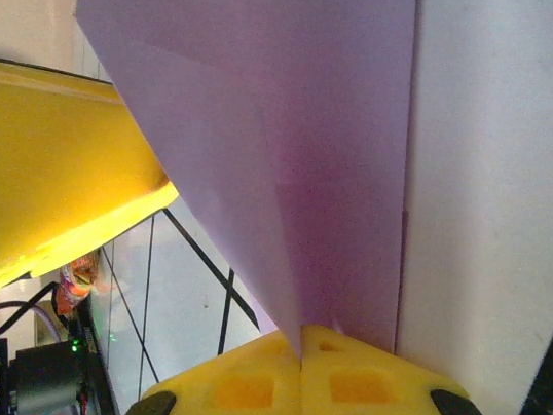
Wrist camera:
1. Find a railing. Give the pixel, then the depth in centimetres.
Not in frame.
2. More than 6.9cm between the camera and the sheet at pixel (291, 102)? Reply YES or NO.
YES.
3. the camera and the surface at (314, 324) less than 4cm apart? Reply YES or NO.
NO.
